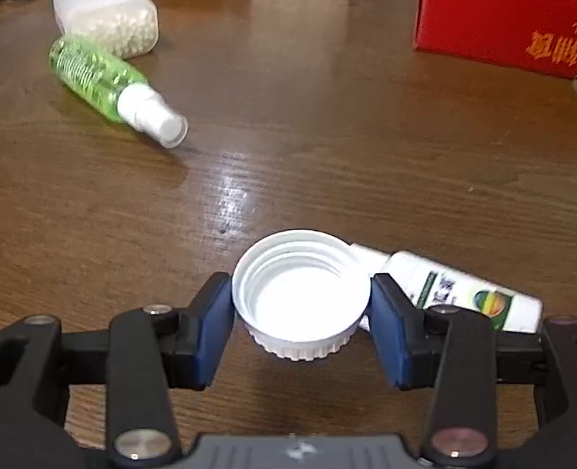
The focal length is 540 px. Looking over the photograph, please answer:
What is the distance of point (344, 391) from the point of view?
188mm

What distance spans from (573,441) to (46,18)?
48.7 centimetres

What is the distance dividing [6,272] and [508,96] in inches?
12.69

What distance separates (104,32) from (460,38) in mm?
257

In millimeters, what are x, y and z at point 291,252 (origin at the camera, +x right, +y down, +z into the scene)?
(1, 5, 155)

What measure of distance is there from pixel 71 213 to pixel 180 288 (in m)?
0.074

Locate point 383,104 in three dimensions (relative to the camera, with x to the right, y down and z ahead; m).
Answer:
(0.059, -0.080, 0.326)

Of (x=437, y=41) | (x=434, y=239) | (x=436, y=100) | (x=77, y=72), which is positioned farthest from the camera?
(x=437, y=41)

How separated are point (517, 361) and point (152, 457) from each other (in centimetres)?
7.1

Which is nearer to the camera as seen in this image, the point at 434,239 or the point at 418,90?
the point at 434,239

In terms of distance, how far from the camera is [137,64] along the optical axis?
0.356m

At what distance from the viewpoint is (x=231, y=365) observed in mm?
195

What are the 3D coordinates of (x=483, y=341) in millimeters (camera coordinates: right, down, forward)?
(35, 20, 93)

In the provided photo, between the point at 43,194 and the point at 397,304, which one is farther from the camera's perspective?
the point at 43,194

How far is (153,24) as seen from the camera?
35.6 cm

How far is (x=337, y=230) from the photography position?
0.247m

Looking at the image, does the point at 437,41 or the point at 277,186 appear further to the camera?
the point at 437,41

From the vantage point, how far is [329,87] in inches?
13.29

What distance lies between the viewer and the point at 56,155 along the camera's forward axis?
27.8 centimetres

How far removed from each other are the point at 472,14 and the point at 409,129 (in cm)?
12.1

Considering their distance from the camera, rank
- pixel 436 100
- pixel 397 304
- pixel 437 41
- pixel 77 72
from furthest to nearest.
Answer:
pixel 437 41 > pixel 436 100 > pixel 77 72 > pixel 397 304

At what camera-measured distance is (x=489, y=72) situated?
0.366 m

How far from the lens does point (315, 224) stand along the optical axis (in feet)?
0.820
